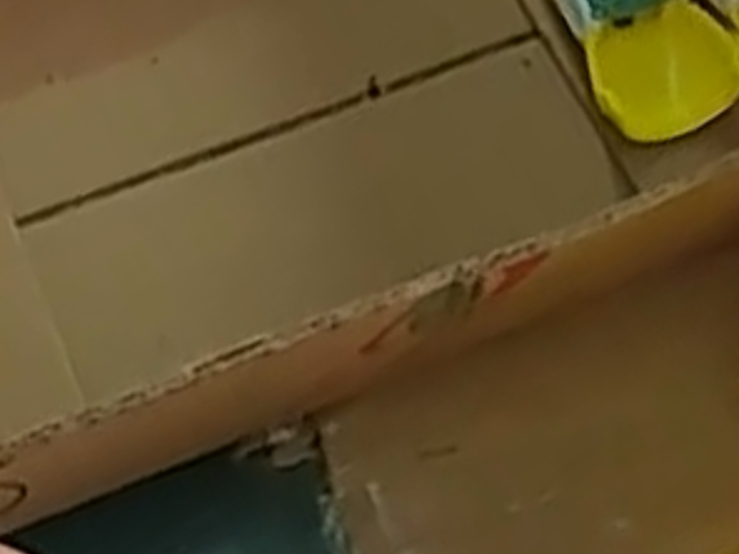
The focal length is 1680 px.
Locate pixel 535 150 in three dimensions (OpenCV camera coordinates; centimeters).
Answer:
(6.5, -5.0, 65.9)

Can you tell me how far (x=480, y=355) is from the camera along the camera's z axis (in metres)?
0.569

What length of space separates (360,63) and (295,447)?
148 millimetres

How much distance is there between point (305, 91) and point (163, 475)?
153 mm

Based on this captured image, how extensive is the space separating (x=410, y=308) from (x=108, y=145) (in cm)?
14.9

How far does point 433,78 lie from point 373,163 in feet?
0.131

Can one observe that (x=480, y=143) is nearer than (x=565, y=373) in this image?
No

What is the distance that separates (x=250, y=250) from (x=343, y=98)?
70mm

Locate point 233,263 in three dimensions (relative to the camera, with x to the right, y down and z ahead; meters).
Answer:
(-0.052, -0.005, 0.639)

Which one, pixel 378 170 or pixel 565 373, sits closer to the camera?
pixel 565 373

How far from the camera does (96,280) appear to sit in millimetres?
615

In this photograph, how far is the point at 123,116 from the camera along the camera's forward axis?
60.4 cm

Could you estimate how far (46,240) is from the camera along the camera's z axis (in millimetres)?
591

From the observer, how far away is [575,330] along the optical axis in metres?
0.571

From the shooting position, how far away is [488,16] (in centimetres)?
62.8

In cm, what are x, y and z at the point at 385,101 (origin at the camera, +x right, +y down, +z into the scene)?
(0.6, -6.5, 61.8)

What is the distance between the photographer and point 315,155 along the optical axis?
62.2 cm

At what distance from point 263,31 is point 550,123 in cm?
11.8

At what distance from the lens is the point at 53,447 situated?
47.4 cm

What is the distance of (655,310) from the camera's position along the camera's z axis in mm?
570
